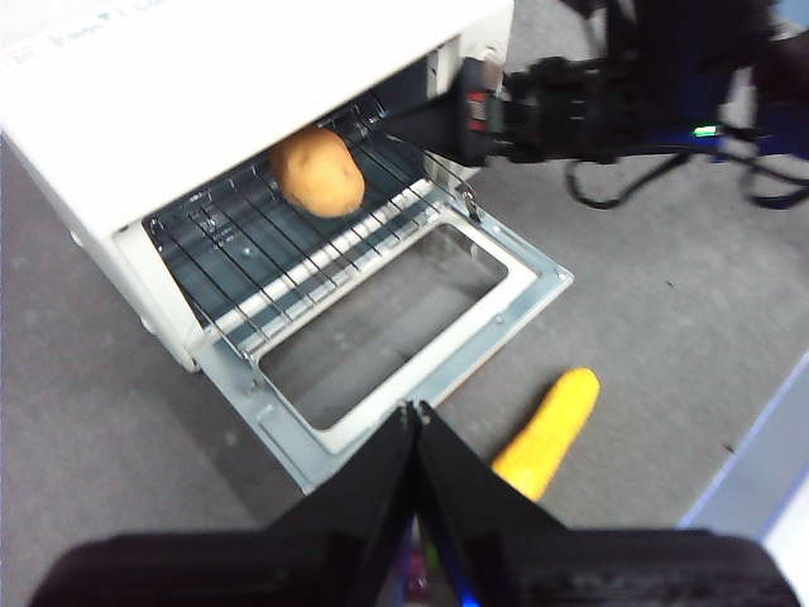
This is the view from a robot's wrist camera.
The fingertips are 34.1 cm off the table.
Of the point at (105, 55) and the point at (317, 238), the point at (105, 55) is higher.
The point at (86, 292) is 0.0 cm above the table.
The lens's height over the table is 45.9 cm.
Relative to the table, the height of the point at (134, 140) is 21.1 cm.
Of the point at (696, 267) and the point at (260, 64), the point at (260, 64) is higher.
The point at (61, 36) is 21.1 cm above the table.
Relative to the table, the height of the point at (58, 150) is 21.1 cm.
